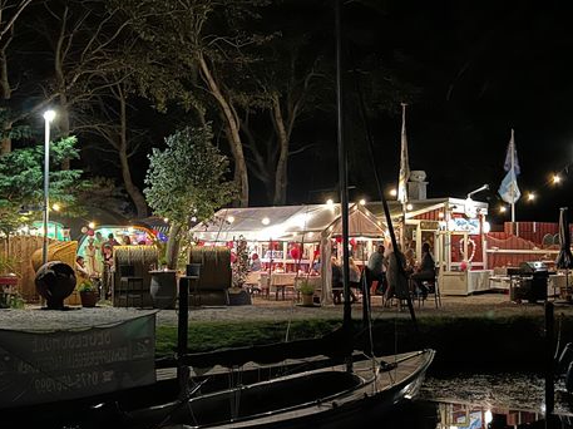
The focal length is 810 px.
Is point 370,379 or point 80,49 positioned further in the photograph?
point 80,49

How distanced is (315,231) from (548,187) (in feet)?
94.7

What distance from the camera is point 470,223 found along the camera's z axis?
28.6 meters

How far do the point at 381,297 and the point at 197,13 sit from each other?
1279 cm

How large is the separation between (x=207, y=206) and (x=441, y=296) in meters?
8.43

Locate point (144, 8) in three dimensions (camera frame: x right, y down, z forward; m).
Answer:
(-4.90, -7.14, 27.98)

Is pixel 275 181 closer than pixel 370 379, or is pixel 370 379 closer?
pixel 370 379

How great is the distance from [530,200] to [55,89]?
91.5 ft

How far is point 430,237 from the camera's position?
27823 millimetres

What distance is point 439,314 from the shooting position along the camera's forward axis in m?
21.5

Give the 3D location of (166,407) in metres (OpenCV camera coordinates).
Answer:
(-1.55, 2.47, 10.41)

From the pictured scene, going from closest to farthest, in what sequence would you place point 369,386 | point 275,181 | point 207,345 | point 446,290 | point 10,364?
point 10,364
point 369,386
point 207,345
point 446,290
point 275,181

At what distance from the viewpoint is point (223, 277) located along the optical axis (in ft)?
78.0

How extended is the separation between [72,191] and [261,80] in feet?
39.5

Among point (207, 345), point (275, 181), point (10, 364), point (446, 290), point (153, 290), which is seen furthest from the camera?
point (275, 181)

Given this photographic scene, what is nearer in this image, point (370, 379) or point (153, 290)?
point (370, 379)

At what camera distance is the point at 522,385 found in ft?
55.0

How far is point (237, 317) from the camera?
20189 mm

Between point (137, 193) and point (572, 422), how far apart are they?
31361 mm

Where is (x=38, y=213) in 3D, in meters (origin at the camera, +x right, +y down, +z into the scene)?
(-8.14, -0.02, 26.48)

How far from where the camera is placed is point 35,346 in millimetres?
10397

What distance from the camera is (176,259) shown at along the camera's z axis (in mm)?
26197

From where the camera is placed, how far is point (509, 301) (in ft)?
84.2
